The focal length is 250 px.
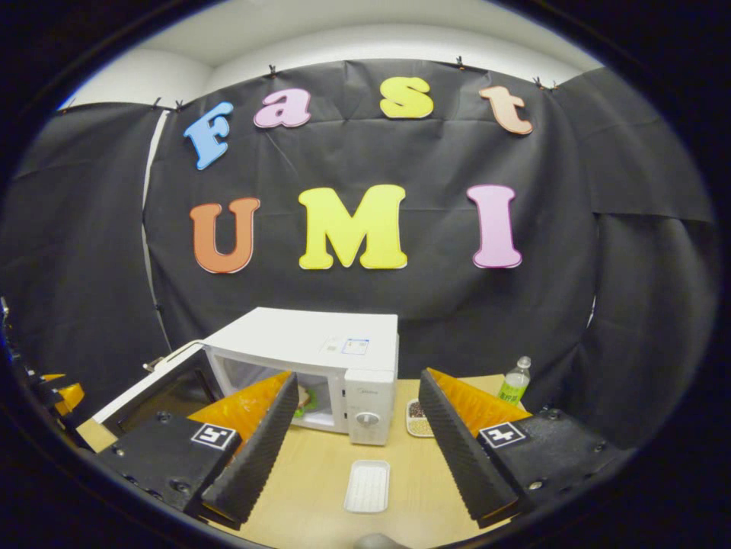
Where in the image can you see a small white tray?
[368,485]

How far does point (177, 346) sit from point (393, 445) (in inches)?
44.63

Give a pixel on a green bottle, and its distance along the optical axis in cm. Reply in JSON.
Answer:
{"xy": [514, 381], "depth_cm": 41.0}

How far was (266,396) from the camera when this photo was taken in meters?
0.106

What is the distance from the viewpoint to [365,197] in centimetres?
75.0

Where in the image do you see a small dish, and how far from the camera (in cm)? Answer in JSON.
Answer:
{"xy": [419, 423], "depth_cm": 47.7}

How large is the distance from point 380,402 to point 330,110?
3.238 feet

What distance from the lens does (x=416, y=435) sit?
16.96 inches

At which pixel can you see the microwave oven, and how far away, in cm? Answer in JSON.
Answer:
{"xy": [317, 340], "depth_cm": 48.2}

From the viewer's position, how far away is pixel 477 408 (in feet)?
0.298

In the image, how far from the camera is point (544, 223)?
0.646 meters

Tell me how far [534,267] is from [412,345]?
0.519m

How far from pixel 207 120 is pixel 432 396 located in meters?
1.267

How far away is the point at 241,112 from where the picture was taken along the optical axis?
695 millimetres

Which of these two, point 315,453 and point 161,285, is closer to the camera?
point 315,453

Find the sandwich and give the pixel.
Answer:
[303, 398]

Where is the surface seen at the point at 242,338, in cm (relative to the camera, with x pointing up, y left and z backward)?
(-15.8, 26.8, -47.0)

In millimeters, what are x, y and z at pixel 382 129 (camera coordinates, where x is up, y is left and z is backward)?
(562, -67, -698)

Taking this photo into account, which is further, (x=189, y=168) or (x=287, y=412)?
(x=189, y=168)

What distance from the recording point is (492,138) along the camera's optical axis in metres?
0.637

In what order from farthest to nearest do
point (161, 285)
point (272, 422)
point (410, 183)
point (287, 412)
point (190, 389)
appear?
point (161, 285) → point (410, 183) → point (190, 389) → point (287, 412) → point (272, 422)

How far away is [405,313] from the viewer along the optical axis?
77.7cm
